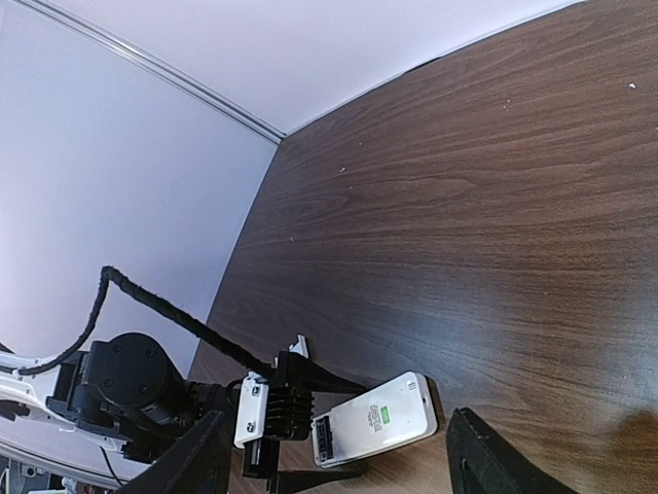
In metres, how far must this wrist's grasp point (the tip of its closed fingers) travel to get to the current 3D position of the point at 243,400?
0.17

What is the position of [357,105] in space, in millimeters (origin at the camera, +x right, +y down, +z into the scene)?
(43, -255, 603)

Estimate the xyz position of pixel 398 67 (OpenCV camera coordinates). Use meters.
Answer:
(0.111, -0.306, 0.543)

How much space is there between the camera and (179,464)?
62mm

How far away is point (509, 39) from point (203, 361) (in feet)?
2.56

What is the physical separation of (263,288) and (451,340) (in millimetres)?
380

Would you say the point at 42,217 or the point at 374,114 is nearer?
the point at 374,114

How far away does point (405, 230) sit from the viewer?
0.37m

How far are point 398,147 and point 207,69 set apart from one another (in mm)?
563

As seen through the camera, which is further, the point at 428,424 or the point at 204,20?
the point at 204,20

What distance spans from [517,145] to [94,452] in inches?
39.99

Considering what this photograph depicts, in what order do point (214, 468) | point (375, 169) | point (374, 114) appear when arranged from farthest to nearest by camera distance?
point (374, 114)
point (375, 169)
point (214, 468)

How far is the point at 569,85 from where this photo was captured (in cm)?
25.7

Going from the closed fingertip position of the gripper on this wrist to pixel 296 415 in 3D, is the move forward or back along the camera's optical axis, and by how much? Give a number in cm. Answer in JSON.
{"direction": "forward", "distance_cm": 11.0}

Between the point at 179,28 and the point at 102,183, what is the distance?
385 mm

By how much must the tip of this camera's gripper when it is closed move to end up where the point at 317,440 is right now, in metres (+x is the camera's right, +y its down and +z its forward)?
(-0.018, 0.139, 0.216)

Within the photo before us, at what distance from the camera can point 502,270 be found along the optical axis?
255mm

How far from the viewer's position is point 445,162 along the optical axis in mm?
357

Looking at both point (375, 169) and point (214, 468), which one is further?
point (375, 169)

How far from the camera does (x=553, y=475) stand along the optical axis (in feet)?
0.51

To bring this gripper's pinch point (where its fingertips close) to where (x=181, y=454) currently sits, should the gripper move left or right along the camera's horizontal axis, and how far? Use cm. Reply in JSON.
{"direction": "left", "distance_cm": 3.7}

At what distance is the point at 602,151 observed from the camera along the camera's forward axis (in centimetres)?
21.3

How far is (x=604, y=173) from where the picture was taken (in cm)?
20.7

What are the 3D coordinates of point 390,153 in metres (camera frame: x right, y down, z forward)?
(0.075, -0.121, 0.449)

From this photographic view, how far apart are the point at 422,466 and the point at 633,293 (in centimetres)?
19.9

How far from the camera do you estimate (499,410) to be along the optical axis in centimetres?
20.7

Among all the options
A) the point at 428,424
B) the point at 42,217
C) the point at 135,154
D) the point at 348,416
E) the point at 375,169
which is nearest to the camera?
the point at 428,424
